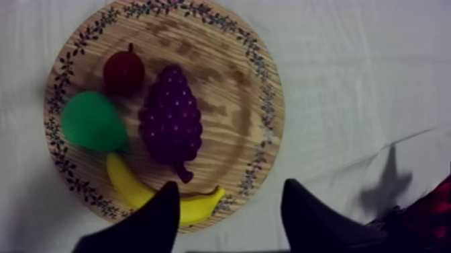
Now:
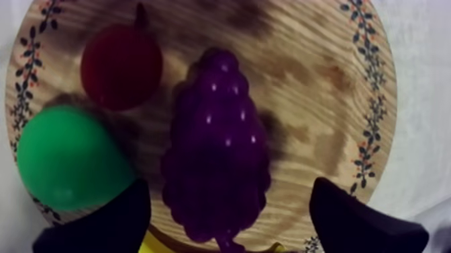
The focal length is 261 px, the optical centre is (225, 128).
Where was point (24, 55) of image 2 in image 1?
[62, 68]
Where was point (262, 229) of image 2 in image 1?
[206, 176]
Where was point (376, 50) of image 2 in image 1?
[262, 58]
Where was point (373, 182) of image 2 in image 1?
[276, 139]
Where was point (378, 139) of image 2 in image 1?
[272, 111]
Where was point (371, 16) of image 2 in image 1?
[256, 40]
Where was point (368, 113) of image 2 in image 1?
[262, 95]
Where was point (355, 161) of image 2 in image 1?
[259, 126]
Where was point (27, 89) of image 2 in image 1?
[62, 88]
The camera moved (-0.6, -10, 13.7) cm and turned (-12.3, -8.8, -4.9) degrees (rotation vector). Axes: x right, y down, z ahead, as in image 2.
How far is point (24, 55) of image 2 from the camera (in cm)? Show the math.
Match in image 1: (62, 68)
Lens distortion: too large to triangulate
Estimated depth ≈ 14.5 cm
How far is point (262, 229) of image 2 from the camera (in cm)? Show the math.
Match in image 1: (206, 176)
Lens distortion: too large to triangulate
Estimated depth ≈ 21.3 cm
